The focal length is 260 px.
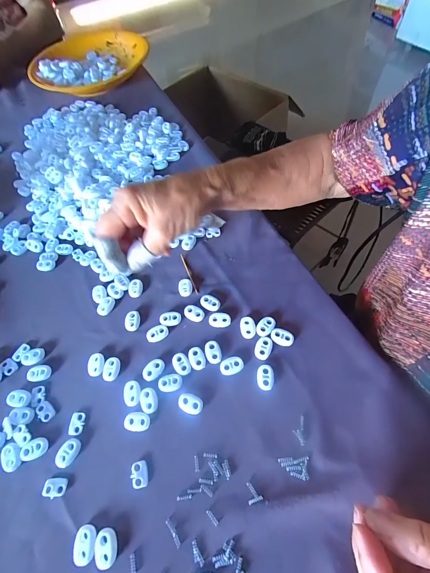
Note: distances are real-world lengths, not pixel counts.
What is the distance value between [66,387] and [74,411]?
0.086 feet

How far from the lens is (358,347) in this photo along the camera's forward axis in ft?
0.829

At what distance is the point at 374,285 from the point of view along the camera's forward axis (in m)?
0.283

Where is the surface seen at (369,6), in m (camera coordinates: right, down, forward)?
(1.054, -1.912, 1.804)

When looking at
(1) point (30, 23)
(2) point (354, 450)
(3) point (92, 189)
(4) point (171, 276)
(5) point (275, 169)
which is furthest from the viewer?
(1) point (30, 23)

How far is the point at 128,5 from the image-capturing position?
6.325ft

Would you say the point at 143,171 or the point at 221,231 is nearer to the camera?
the point at 221,231

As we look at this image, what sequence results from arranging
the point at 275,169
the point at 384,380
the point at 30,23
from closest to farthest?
the point at 384,380
the point at 275,169
the point at 30,23

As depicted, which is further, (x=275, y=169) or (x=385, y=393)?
(x=275, y=169)

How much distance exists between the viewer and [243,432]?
0.230 m

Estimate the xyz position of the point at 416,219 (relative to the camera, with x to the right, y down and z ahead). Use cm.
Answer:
(16.2, -5.4, 21.2)

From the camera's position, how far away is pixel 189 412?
9.37 inches

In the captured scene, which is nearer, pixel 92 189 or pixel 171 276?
pixel 171 276

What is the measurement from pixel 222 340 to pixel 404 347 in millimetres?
167

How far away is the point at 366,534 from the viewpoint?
0.160 metres

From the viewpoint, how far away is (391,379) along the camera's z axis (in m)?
0.237

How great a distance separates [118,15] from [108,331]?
9.063 feet

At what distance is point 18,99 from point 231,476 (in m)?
0.748

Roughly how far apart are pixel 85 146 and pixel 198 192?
298mm

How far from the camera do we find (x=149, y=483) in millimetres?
216

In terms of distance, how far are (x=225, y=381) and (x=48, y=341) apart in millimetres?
195

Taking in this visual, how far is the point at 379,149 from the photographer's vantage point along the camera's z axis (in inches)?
9.23

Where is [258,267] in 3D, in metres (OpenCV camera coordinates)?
(0.052, -0.023, 0.314)
